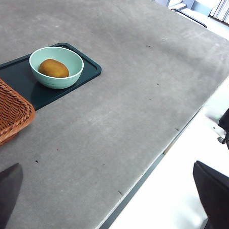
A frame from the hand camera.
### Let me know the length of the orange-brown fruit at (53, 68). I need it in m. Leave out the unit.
0.069

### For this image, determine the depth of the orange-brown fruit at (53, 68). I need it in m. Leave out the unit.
0.528

